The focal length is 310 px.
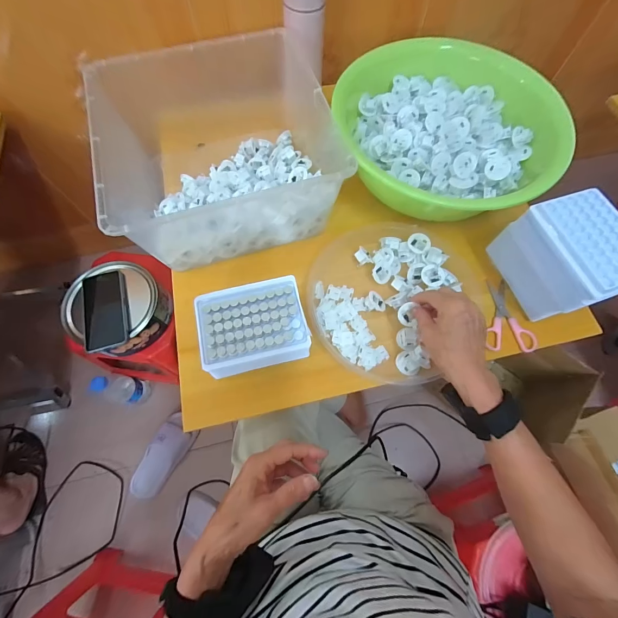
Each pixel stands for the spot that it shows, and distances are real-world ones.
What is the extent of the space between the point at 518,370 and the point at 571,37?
2.705 feet

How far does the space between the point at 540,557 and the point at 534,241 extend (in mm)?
330

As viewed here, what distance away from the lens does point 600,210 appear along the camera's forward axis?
37.1 centimetres

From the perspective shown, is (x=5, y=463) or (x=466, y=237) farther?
(x=5, y=463)

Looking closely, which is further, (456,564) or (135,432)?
(135,432)

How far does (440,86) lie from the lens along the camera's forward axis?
52.2cm

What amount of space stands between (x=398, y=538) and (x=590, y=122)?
1244 mm

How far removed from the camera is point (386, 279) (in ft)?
1.517

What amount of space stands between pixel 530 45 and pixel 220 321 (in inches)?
36.76

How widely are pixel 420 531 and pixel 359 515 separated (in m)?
0.082

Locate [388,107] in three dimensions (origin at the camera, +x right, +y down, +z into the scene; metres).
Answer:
(0.127, -0.325, 0.506)

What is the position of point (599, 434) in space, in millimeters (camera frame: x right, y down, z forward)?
(711, 308, 767)

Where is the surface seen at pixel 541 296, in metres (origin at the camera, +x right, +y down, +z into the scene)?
(0.301, -0.016, 0.406)

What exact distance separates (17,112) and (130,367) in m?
0.654

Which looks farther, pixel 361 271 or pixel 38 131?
pixel 38 131

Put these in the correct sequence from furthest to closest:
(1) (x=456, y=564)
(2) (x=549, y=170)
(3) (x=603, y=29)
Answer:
(3) (x=603, y=29) → (2) (x=549, y=170) → (1) (x=456, y=564)

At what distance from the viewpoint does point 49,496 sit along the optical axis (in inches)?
30.90

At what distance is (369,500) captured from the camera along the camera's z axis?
433 mm

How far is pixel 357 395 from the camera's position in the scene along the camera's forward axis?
2.445 feet

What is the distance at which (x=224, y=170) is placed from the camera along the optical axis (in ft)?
1.689

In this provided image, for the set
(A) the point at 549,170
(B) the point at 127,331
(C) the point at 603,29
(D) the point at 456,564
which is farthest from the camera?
(C) the point at 603,29

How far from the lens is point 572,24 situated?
2.319 feet

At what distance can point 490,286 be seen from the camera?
47.2 cm
